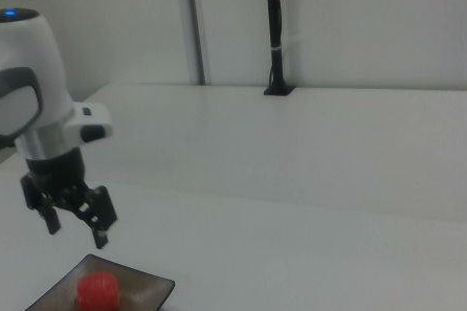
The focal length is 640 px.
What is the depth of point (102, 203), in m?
0.86
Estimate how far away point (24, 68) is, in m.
0.73
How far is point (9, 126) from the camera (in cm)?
71.6
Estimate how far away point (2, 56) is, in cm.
71.0
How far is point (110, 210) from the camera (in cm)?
88.1
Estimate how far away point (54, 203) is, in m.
0.91
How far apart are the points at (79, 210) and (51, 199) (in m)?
0.04
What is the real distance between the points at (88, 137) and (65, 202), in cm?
10.8
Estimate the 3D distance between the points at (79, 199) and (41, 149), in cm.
10.0
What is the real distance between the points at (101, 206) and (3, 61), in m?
0.24
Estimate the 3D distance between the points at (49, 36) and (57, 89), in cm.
6.3
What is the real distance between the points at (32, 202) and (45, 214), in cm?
2.6
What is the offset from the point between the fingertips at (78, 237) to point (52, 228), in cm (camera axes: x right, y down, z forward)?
-4.0, -1.2, 1.4
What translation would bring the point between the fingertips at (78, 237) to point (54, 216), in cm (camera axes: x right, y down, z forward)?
-3.6, -3.2, 1.1
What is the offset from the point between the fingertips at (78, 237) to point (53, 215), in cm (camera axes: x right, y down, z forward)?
-3.7, -3.3, 0.8
